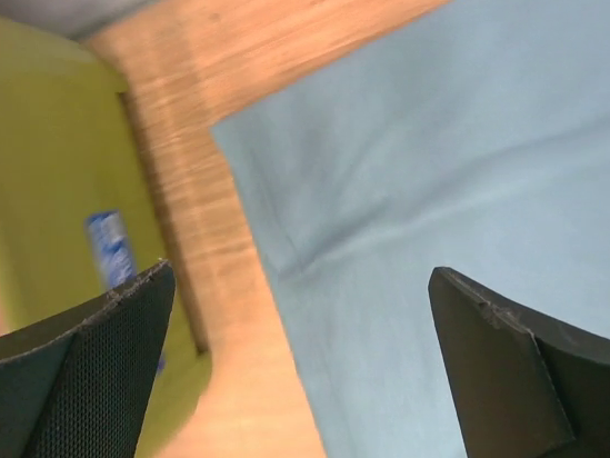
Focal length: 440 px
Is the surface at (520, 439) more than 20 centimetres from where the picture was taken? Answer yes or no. No.
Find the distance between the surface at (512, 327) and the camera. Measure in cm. Looks like 9.1 centimetres.
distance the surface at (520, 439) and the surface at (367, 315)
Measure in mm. It comes to 249 millimetres.
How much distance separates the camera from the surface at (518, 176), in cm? 28.6 centimetres, roughly.
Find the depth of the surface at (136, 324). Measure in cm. Approximately 11.8 centimetres.
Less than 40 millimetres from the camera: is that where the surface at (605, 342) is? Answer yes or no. No.
